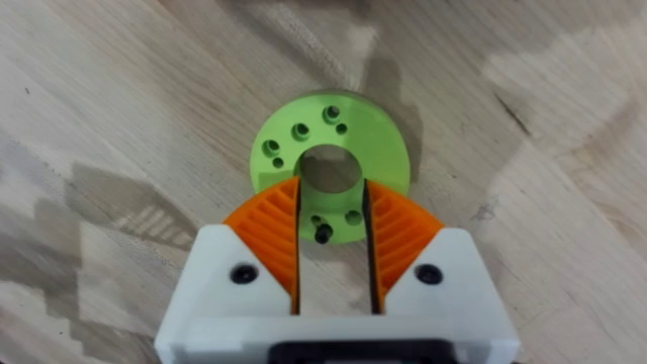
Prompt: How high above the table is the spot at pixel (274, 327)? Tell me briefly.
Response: It's 13.9 cm up.

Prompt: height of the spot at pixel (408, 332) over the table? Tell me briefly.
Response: Its height is 13.7 cm.

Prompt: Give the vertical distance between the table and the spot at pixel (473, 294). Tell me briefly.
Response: It's 12.1 cm up.

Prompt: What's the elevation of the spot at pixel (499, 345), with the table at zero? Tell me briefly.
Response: Its height is 13.7 cm.

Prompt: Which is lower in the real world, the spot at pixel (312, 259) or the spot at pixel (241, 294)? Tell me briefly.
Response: The spot at pixel (312, 259) is lower.

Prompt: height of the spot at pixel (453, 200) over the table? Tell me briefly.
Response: Its height is 0.0 cm.

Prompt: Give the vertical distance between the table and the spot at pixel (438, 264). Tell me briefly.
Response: It's 10.9 cm up.

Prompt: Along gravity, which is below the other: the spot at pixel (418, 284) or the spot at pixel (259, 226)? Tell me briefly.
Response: It's the spot at pixel (259, 226).

